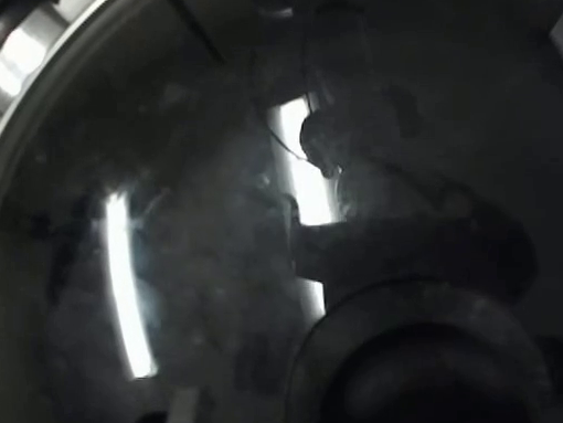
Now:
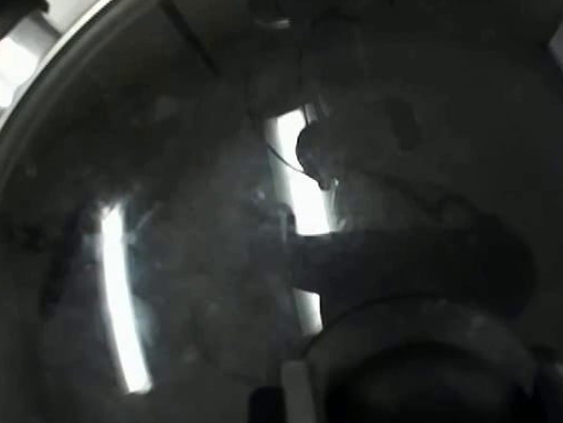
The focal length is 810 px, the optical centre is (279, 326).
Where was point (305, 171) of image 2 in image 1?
[308, 159]
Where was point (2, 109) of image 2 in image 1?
[12, 98]
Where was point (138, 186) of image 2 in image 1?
[146, 172]
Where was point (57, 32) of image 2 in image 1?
[67, 21]
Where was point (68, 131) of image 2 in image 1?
[78, 121]
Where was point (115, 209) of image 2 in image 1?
[122, 195]
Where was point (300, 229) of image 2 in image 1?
[303, 217]
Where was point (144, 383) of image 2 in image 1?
[149, 366]
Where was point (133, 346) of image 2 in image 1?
[136, 329]
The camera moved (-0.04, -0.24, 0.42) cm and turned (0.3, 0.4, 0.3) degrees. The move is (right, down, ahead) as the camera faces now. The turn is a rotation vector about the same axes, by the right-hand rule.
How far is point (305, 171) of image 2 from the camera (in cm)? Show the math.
In image 1: (308, 159)
Lens distortion: small
Without the rotation = (308, 159) rotated by (-0.3, -0.4, -0.3) degrees = (301, 163)
Disparity in y = 163 - 171 = -8 px, too small to triangulate
Depth by eye ≈ 21.6 cm
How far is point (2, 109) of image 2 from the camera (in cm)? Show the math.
In image 1: (12, 98)
Lens distortion: small
Without the rotation = (12, 98) rotated by (-0.3, -0.4, -0.3) degrees = (5, 103)
Disparity in y = 103 - 109 = -6 px, too small to triangulate
Depth by eye ≈ 21.1 cm
